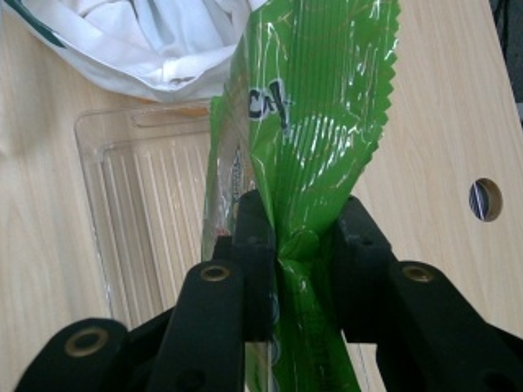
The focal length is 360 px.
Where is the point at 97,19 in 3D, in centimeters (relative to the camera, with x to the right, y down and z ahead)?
(-13.3, -14.4, 28.8)

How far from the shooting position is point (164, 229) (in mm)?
293

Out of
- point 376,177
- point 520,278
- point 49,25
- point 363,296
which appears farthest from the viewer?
point 520,278

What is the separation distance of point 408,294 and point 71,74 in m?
0.309

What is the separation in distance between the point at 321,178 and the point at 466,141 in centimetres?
38.0

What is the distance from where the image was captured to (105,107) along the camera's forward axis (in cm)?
29.1

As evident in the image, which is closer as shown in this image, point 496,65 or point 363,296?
point 363,296

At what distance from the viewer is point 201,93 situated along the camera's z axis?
0.766 feet

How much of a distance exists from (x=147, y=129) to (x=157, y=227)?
83 mm

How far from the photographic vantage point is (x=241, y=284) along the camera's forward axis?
0.068 m

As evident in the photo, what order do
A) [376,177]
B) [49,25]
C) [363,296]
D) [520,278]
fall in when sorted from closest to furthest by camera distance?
1. [363,296]
2. [49,25]
3. [376,177]
4. [520,278]

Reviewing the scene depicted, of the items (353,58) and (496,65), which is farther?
(496,65)

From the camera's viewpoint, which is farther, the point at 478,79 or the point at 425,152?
the point at 478,79

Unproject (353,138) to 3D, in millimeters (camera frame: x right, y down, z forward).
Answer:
(23, -14, 86)

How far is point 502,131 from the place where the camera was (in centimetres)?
41.2

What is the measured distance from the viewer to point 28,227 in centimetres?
26.6

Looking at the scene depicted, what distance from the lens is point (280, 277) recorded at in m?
0.086

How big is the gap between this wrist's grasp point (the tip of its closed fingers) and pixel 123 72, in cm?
15.7

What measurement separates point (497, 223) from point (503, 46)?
1202 mm

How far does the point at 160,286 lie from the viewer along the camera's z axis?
11.33 inches

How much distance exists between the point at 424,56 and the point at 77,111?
35.5 cm

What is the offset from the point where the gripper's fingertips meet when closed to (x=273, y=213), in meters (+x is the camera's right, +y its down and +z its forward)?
(-0.007, -0.004, -0.023)

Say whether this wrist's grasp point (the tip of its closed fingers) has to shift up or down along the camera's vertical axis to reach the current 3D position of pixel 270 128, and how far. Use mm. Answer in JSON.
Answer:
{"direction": "up", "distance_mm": 25}

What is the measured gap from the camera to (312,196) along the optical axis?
0.285ft

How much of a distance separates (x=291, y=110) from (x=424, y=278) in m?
0.048

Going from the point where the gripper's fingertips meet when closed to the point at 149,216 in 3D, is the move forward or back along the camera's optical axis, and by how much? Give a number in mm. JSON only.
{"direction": "forward", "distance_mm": 179}

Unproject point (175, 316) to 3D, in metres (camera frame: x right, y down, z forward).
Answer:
(-0.015, 0.020, 0.060)
